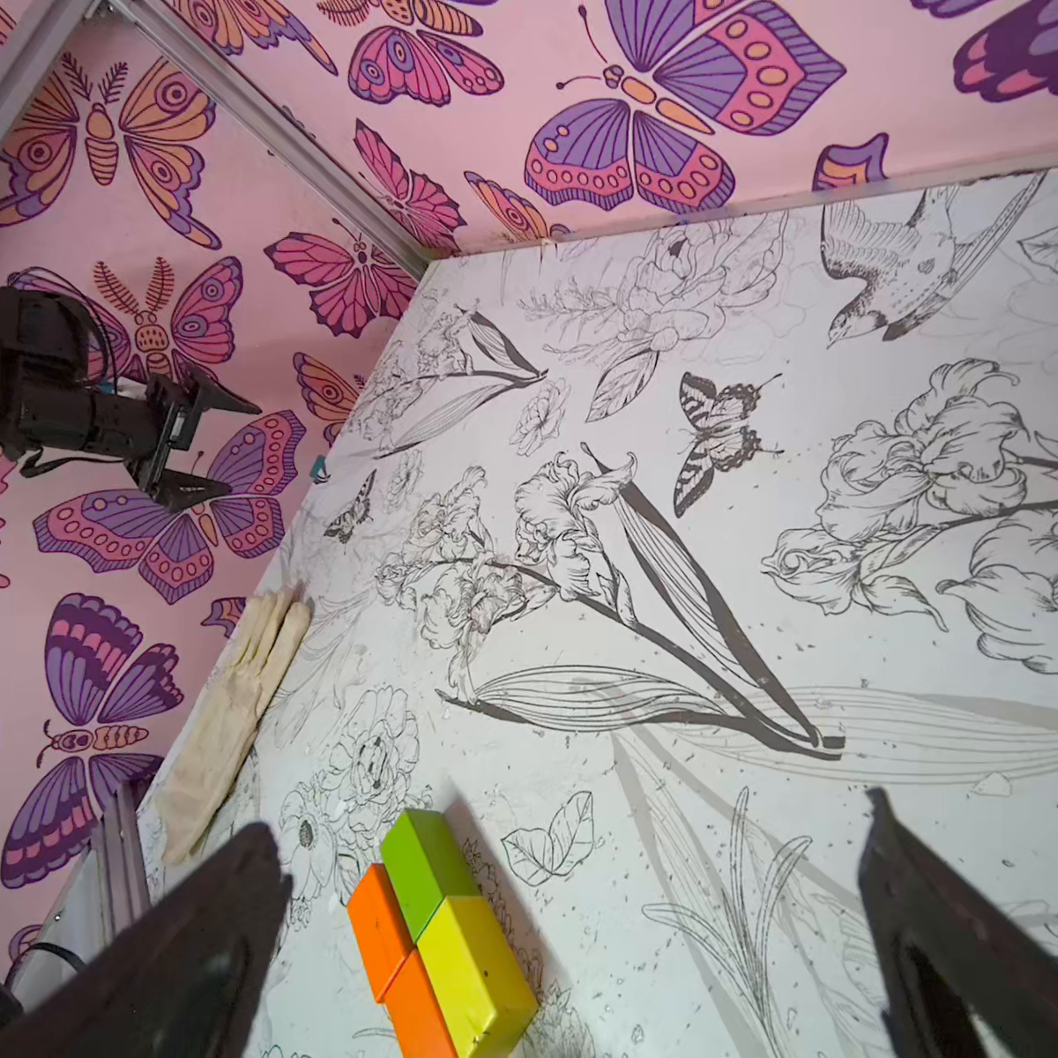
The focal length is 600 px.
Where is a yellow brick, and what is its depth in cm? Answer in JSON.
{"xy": [483, 994], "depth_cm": 27.6}
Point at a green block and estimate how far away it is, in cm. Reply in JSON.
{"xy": [418, 850], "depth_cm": 33.8}
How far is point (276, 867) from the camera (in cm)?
9.6
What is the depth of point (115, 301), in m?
0.636
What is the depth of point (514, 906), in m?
0.319
